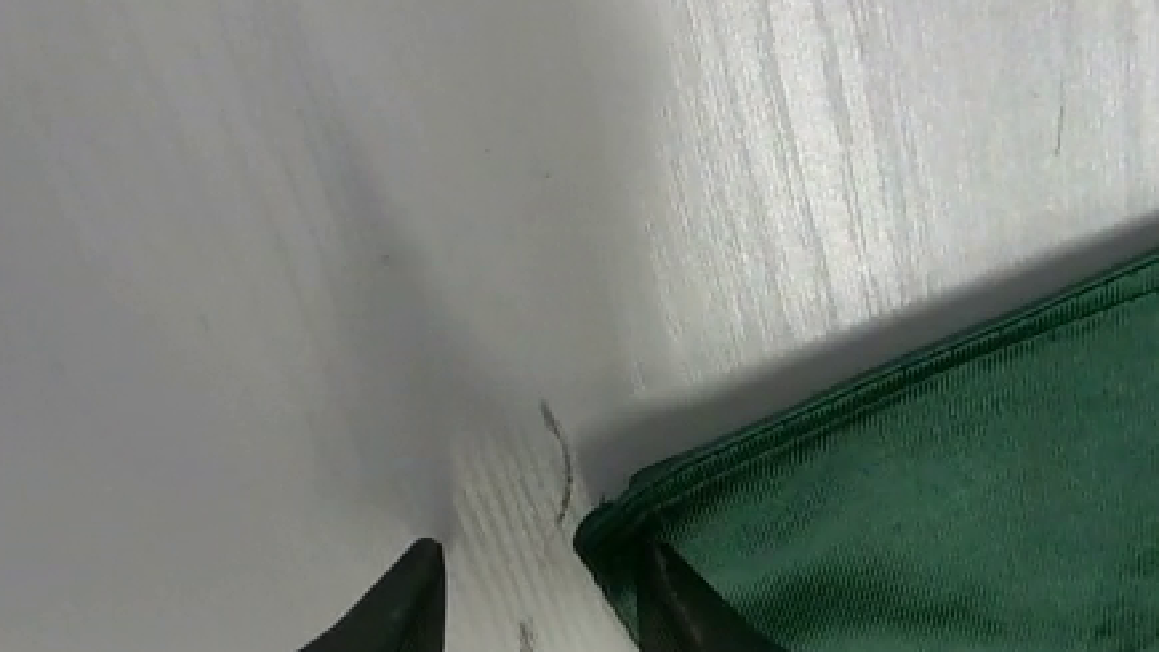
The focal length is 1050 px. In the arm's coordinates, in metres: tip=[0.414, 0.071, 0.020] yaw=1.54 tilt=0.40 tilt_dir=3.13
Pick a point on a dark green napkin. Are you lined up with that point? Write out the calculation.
Dark green napkin: at (1107, 517)
Where the gripper would land: (539, 539)
Offset right in the image ≈ 0.086 m
Offset up in the image ≈ 0.003 m
Image right, in the arm's axes = (cos(yaw), sin(yaw)) = (cos(1.54), sin(1.54)) = (0.031, 1.000)
Image up, in the arm's axes = (-sin(yaw), cos(yaw)) = (-1.000, 0.031)
Move = offset right × image right + offset up × image up = 0.086 × (0.031, 1.000) + 0.003 × (-1.000, 0.031) = (0.000, 0.086) m
New position = tip + move = (0.414, 0.071) + (0.000, 0.086) = (0.414, 0.157) m
Distance to move = √(0.000² + 0.086²) = 0.086 m
Lined up (within 0.02 m)? 0.086 ≥ 0.02, so no
